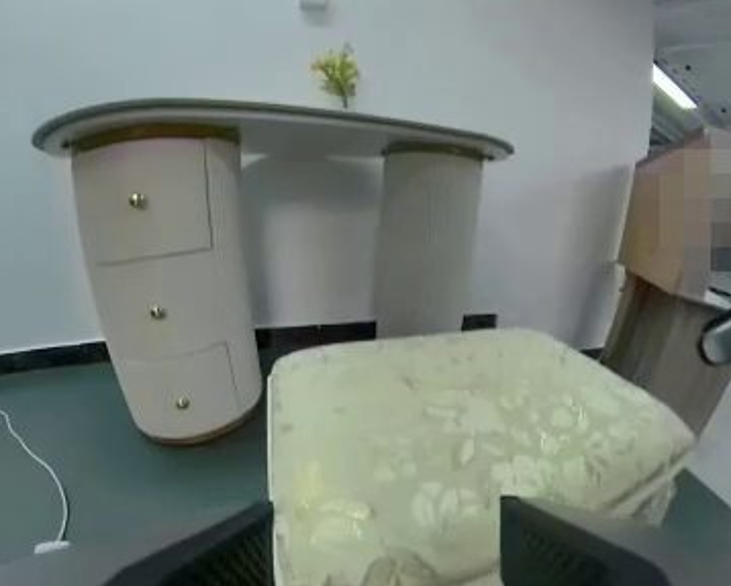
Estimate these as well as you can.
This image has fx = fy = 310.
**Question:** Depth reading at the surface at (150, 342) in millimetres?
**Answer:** 587

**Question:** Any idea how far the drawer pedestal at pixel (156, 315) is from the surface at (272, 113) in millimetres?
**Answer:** 452

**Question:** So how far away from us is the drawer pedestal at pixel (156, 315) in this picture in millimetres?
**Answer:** 576

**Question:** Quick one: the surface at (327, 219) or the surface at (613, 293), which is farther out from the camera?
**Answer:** surface at (613, 293)

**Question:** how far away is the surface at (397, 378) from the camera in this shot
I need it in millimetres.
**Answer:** 238

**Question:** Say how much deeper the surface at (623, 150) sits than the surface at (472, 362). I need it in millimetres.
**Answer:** 1102

